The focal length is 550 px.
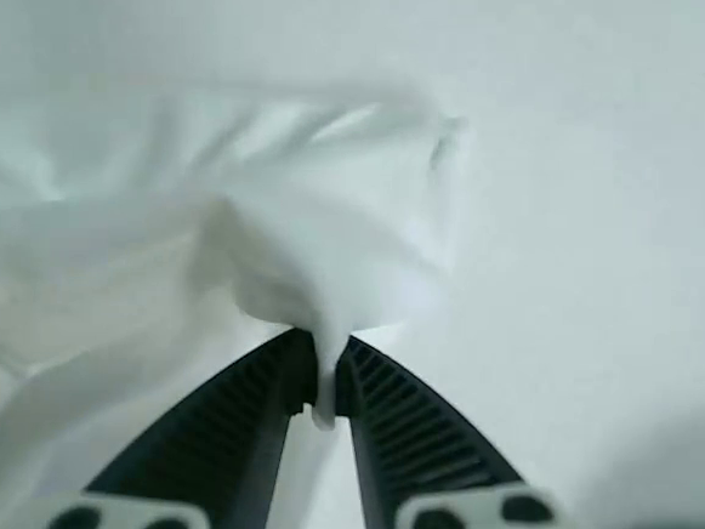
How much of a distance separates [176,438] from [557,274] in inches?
5.17

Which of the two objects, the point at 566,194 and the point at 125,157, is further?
the point at 566,194

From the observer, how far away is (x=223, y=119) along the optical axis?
0.152 meters

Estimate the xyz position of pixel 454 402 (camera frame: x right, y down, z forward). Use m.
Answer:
(0.032, 0.043, 0.169)

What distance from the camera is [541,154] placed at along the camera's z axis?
17.7cm

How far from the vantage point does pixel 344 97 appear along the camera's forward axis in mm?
165

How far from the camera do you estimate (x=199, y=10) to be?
157mm

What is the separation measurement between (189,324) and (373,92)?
8.7cm

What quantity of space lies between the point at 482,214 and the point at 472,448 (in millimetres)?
97

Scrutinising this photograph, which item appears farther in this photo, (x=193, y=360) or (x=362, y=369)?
(x=193, y=360)

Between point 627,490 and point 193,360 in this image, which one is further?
point 627,490

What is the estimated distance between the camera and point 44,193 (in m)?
0.139

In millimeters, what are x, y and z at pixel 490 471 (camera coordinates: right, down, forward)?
(21, 32, 84)

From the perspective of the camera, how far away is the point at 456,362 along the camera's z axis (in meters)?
0.170

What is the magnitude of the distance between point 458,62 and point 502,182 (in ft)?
0.132

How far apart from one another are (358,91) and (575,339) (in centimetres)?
10.5

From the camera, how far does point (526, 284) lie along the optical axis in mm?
175

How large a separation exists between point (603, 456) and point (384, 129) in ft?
0.416

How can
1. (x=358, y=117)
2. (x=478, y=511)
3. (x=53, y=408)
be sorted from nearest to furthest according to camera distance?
1. (x=478, y=511)
2. (x=53, y=408)
3. (x=358, y=117)

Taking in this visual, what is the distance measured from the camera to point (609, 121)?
18.2cm

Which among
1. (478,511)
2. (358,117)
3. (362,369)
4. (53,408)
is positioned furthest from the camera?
(358,117)

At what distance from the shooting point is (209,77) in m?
0.157

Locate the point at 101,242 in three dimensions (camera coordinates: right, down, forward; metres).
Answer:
(-0.063, -0.006, 0.138)
